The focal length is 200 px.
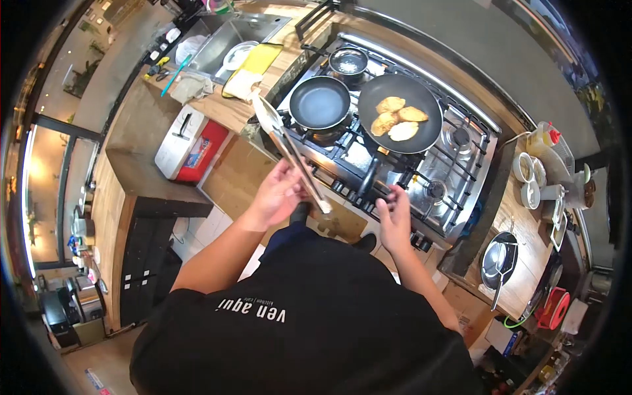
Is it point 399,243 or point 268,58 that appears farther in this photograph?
point 268,58

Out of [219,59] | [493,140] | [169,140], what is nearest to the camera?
[493,140]

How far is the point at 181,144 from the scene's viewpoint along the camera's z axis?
1.263m

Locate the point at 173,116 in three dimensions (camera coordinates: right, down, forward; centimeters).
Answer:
(-127.3, -74.0, 144.4)

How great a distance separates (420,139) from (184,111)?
162.9 cm

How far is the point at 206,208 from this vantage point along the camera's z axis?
155.4 cm

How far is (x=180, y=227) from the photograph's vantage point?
1.446m

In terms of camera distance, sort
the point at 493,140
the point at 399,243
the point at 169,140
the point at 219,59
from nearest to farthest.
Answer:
the point at 399,243
the point at 493,140
the point at 219,59
the point at 169,140

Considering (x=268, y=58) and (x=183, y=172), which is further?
(x=183, y=172)

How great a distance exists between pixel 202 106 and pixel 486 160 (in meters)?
1.110

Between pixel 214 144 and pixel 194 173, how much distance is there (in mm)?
304

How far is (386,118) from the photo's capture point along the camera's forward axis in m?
0.574

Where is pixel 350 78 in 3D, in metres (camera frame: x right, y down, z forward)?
(0.144, -0.435, 0.650)

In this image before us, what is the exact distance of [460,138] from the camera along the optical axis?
55.1 centimetres

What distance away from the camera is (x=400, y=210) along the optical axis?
436 millimetres

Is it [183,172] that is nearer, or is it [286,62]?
[286,62]

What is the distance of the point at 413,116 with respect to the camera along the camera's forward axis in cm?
55.9

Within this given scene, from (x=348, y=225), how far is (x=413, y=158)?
86.3 centimetres

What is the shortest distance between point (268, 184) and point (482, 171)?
72.3cm

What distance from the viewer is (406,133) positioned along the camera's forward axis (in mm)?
561

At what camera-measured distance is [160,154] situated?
1.313m

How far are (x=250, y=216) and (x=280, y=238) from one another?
358 millimetres

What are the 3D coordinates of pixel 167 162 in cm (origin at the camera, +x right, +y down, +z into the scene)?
(-112.7, -26.7, 128.3)
